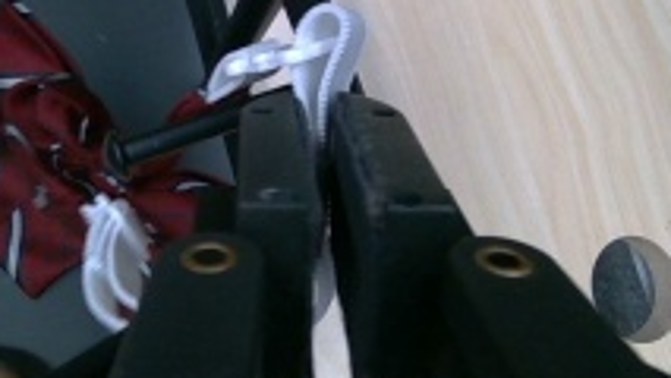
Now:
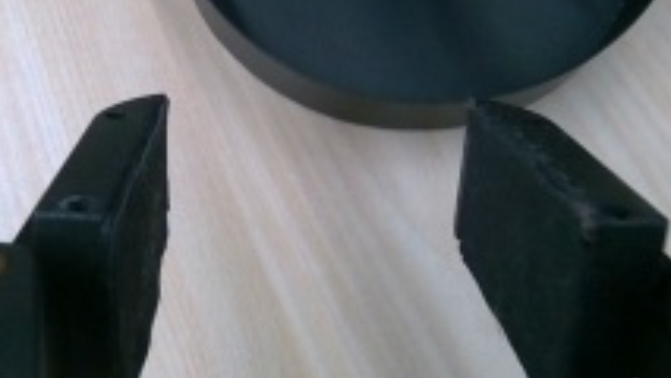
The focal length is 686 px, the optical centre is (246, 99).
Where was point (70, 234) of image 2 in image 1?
on the gripper
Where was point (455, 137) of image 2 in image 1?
out of view
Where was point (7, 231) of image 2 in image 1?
out of view
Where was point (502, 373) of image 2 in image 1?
out of view
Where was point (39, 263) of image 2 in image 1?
on the gripper
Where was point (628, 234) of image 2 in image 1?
on the gripper
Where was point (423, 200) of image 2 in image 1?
out of view
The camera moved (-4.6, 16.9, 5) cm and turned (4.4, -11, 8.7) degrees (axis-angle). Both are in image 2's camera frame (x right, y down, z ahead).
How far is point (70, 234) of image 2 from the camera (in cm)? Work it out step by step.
Same point in image 1: it moves with the camera, so can't triangulate
Depth by eye ≈ 7.1 cm
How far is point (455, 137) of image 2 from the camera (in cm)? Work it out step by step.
Same point in image 1: out of view, so can't triangulate
Depth by eye ≈ 20.9 cm
